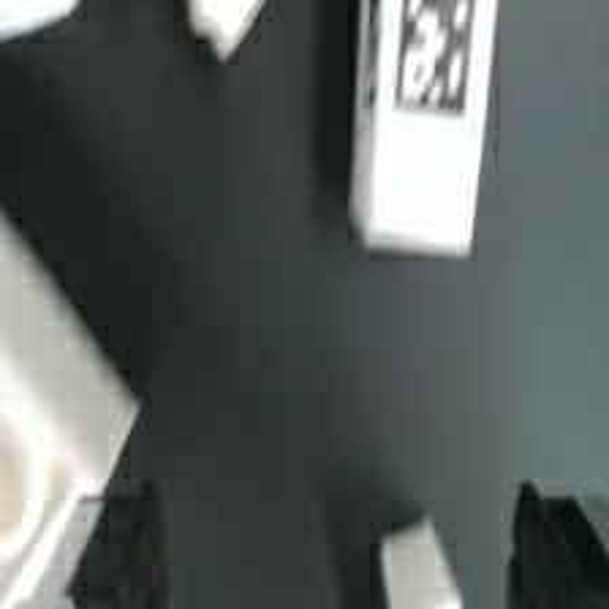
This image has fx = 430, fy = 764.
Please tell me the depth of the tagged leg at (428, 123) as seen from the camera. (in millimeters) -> 116
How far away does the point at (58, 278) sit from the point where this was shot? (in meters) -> 0.140
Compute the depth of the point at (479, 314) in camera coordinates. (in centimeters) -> 15.3
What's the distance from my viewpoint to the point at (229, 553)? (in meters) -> 0.162
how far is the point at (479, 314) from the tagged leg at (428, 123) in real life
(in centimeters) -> 5.5
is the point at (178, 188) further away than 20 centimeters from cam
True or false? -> false
